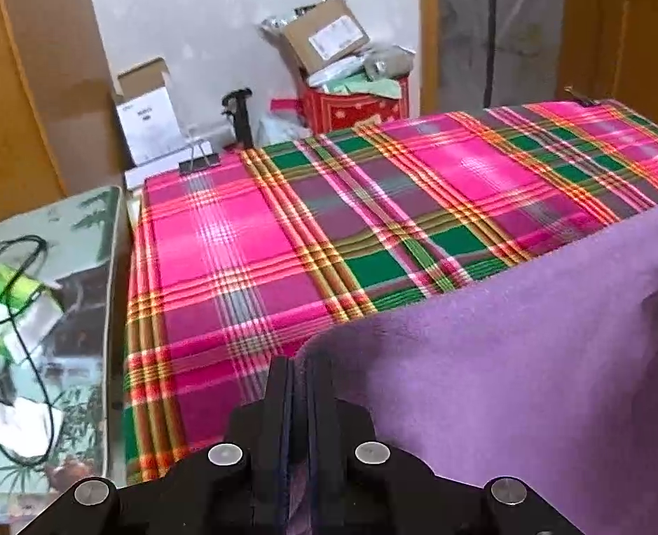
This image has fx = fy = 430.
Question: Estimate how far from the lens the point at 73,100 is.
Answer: 0.780 metres

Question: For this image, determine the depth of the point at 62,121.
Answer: 0.716 metres

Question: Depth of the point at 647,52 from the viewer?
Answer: 1.075 metres

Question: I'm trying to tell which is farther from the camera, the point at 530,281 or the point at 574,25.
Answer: The point at 574,25

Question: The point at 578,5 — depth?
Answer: 1.348 metres

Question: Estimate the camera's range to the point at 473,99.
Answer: 1.700 metres

